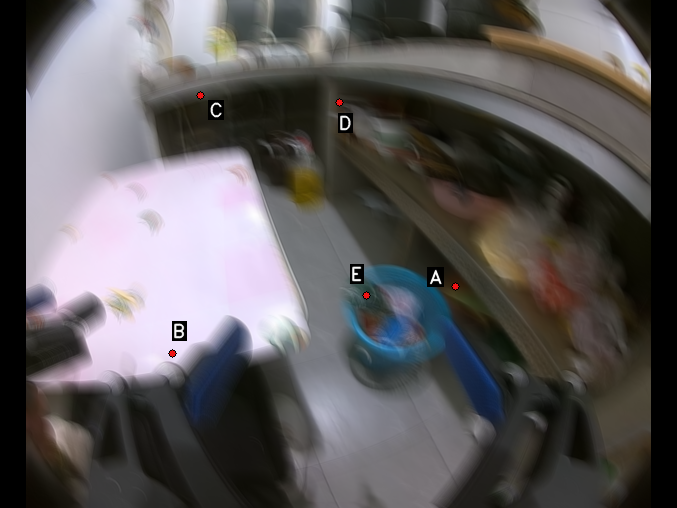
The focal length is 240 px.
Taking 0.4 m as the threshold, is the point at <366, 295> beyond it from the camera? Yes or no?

Yes.

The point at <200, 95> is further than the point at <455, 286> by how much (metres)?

0.148

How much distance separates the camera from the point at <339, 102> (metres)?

0.902

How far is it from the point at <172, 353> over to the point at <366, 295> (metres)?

0.404

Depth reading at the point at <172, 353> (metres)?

0.155

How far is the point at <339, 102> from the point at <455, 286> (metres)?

0.893

